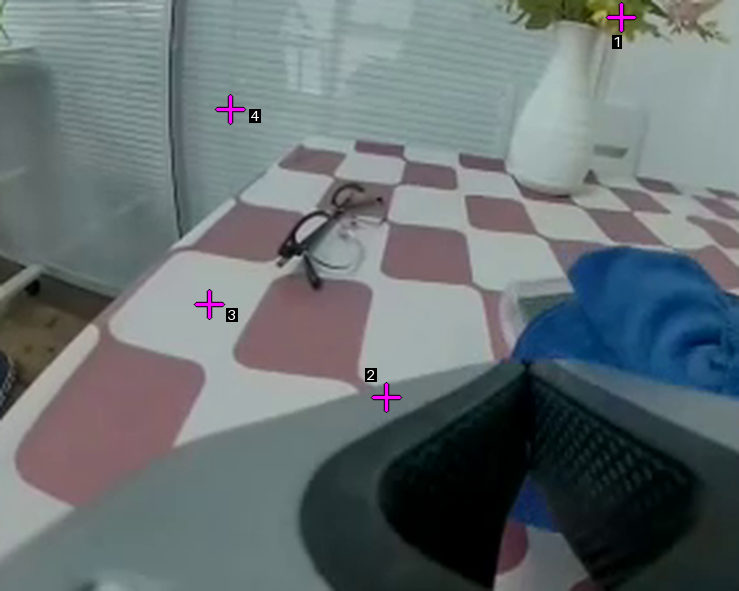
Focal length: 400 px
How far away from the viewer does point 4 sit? 977 millimeters
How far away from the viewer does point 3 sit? 247 millimeters
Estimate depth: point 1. 263 millimeters
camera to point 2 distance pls 80 millimeters
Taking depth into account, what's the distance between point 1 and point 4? 953 millimeters
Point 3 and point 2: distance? 192 millimeters
